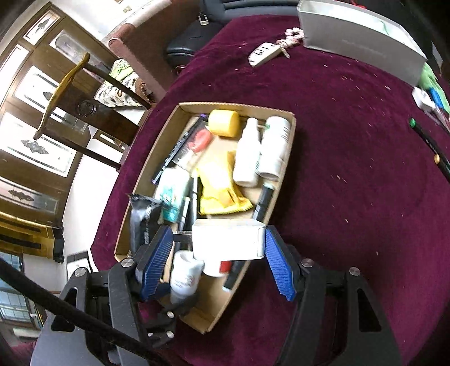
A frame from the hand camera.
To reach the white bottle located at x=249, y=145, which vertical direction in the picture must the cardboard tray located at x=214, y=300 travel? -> Up
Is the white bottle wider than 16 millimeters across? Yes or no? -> Yes
